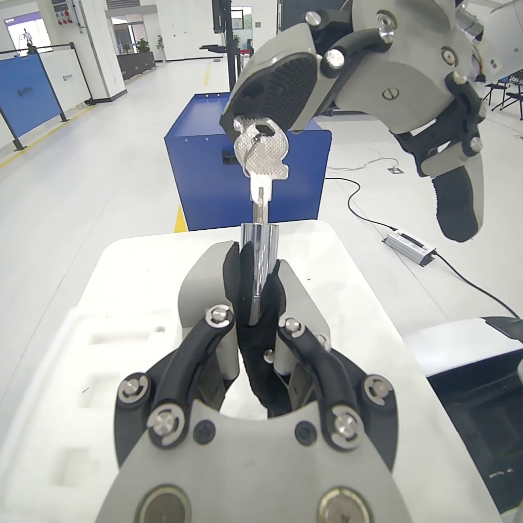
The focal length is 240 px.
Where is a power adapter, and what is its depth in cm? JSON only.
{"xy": [400, 240], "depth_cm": 143.3}
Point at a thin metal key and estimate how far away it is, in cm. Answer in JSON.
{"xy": [261, 146], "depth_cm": 11.3}
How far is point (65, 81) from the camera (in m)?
4.029
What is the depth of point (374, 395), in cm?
6.9
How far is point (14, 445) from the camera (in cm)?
26.0
